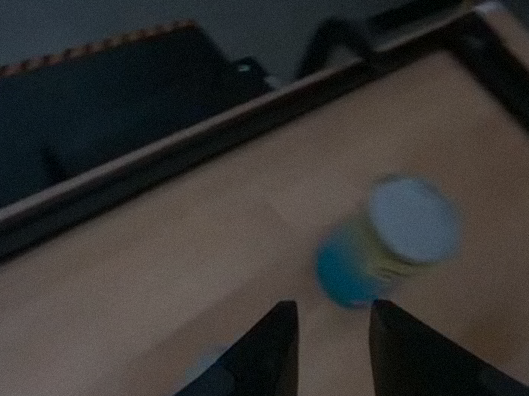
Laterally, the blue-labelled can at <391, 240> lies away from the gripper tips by 5.6 cm right.
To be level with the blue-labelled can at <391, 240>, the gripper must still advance 19.4 cm.
